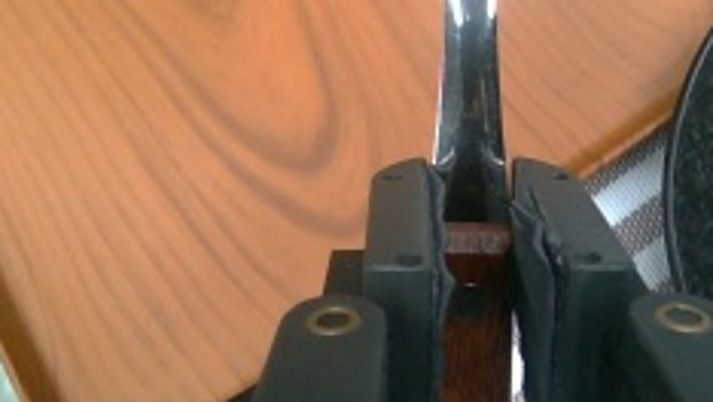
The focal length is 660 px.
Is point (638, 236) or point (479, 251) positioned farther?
point (638, 236)

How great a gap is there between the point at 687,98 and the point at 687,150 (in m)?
0.015

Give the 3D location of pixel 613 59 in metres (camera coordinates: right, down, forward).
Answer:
(0.087, -0.048, 0.214)

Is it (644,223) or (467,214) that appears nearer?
(467,214)

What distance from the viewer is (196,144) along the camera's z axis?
23.4 cm

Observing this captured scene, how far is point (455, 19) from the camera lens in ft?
0.298

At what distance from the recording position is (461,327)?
0.313 ft

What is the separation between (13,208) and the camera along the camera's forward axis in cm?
24.1

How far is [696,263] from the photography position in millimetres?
181

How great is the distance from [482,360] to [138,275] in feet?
0.531

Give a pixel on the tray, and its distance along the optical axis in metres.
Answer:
(147, 38), 0.245 metres

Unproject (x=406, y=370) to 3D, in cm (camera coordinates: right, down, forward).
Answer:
(0.6, 2.0, 7.9)

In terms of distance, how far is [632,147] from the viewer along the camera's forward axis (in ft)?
0.659

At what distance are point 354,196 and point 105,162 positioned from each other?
0.294ft

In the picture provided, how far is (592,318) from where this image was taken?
0.076 m

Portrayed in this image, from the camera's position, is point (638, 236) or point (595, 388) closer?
point (595, 388)

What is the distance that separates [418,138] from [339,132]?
0.027m

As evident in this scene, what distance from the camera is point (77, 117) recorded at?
0.244 meters
